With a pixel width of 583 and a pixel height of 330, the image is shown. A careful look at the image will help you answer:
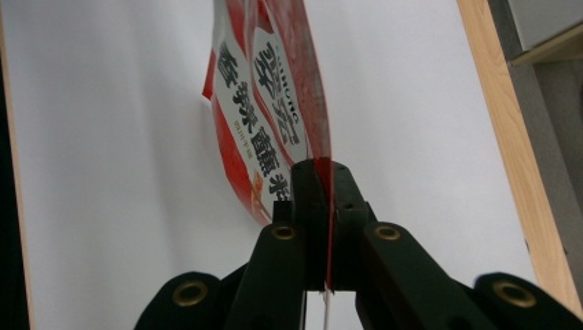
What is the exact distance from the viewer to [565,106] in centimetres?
134.6

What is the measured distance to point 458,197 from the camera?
0.34 m

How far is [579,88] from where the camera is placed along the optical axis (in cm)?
139.3

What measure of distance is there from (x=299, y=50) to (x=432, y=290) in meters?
0.08

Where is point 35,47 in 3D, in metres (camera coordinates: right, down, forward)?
(-0.213, -0.098, 0.248)

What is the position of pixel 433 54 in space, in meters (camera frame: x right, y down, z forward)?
(0.179, -0.138, 0.373)

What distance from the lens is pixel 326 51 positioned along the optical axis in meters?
0.33

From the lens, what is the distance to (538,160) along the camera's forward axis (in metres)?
1.24

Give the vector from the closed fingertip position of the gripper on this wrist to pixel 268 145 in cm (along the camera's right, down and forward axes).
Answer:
(-2.1, -1.7, 4.8)

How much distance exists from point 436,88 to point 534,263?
0.26 metres

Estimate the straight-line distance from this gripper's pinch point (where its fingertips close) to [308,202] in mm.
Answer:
31

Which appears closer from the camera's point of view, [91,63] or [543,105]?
[91,63]

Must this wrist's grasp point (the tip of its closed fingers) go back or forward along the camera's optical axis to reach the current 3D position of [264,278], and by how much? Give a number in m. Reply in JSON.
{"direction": "back", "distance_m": 0.055}

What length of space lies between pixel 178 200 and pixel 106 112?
0.318 feet

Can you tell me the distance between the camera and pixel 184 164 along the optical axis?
266 mm

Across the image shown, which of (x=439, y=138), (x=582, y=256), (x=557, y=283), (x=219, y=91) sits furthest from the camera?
(x=582, y=256)

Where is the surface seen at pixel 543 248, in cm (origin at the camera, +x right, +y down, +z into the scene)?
(33.6, 11.1, 39.4)

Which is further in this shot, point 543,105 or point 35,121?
point 543,105

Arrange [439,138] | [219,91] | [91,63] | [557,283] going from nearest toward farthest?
[219,91]
[91,63]
[439,138]
[557,283]

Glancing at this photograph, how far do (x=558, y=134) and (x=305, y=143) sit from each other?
1679 mm

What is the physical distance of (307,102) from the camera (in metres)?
0.10

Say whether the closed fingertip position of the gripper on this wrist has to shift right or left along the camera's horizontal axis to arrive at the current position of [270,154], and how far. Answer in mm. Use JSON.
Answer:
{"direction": "left", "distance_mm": 20}

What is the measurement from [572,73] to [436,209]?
1.65 meters

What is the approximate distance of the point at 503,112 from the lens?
41.7 centimetres

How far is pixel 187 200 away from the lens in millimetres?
261

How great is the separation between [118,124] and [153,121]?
0.03 meters

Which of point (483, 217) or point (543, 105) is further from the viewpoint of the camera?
point (543, 105)
